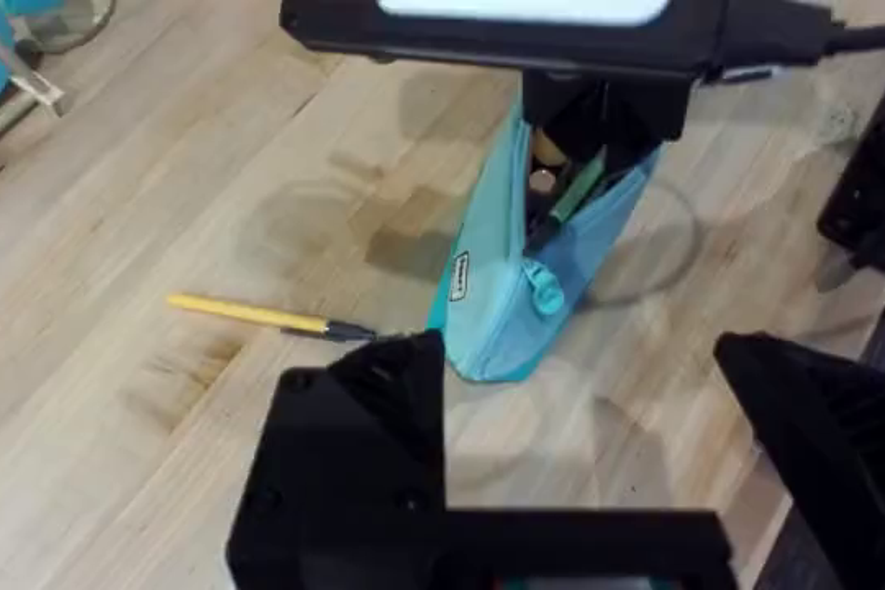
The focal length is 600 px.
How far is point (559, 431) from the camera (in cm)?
39.8
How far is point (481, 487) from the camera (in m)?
0.39
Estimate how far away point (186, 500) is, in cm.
37.7
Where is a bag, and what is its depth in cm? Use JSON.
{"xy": [507, 294], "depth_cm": 33.1}
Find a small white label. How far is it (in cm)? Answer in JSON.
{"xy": [459, 277], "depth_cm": 38.3}
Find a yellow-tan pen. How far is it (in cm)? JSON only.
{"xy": [328, 328], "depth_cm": 40.5}
